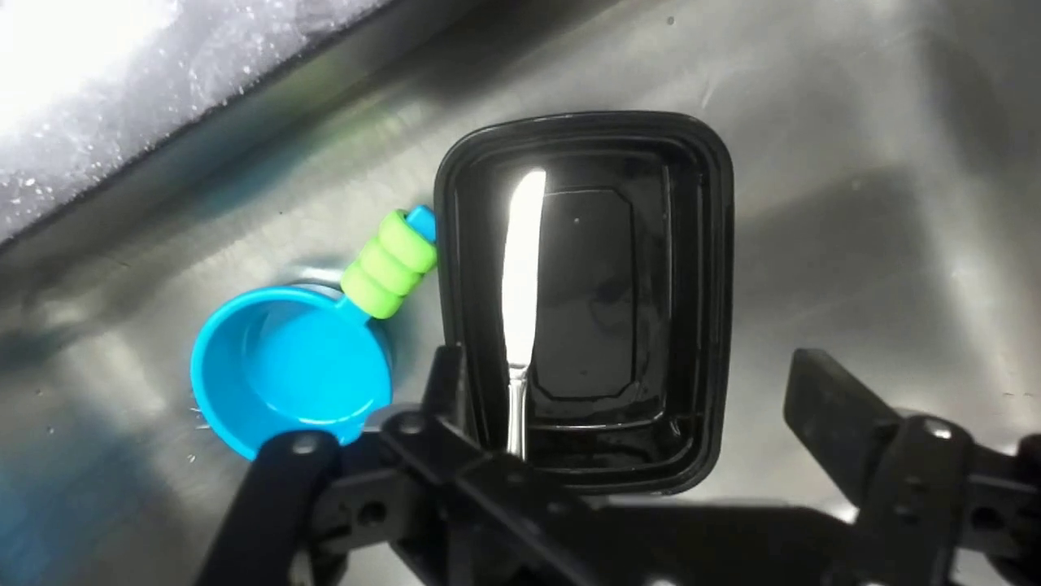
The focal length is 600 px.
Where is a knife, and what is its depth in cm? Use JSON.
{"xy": [525, 202], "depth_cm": 33.2}
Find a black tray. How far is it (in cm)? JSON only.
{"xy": [638, 212], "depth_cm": 33.5}
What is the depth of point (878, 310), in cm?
36.0
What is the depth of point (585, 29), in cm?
31.3
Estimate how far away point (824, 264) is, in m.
0.355
